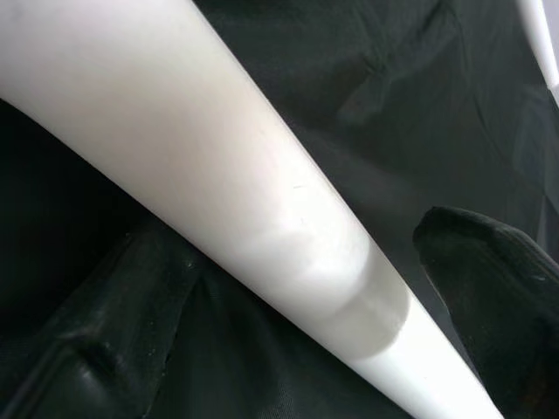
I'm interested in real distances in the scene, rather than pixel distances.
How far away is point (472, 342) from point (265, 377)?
61 mm

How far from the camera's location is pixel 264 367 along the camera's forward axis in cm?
10.8

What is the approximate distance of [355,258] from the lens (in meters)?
0.09

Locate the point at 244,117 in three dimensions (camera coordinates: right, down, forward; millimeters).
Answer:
(-7, -18, 69)

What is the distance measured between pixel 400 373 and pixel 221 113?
0.10 m

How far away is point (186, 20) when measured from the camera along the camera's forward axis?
0.205 feet

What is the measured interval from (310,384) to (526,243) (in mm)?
80

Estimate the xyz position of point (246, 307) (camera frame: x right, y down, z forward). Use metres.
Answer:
(-0.010, 0.029, 0.105)

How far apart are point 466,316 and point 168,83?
7.4cm

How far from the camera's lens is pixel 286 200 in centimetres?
7.5

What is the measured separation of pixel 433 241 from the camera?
86 millimetres

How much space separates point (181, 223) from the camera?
0.243ft

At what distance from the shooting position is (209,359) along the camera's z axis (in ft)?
0.33

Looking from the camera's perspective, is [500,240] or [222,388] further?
[222,388]

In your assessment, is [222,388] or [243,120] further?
[222,388]

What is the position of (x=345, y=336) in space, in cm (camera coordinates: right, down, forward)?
(1.7, 3.5, 9.7)

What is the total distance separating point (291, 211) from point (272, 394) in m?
0.07

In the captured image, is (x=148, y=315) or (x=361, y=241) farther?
(x=361, y=241)

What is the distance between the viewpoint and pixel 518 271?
2.45 inches

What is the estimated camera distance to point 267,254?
0.08 m
